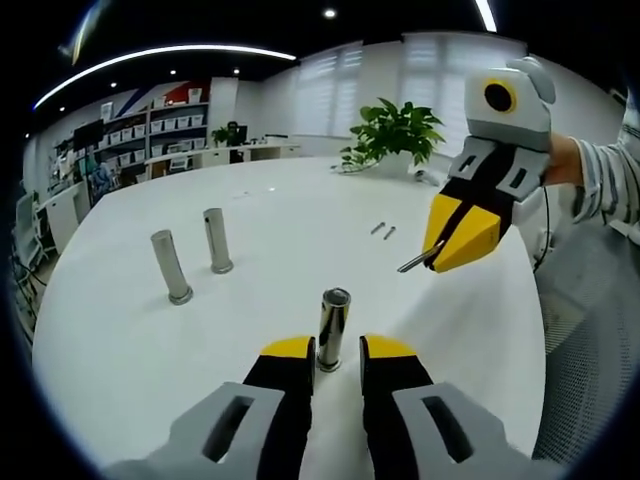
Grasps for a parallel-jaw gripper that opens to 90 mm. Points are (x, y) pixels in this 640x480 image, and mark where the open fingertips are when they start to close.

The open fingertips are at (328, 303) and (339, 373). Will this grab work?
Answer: Yes

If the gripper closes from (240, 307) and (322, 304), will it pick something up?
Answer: No

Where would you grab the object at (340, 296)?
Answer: [[303, 339], [358, 332]]

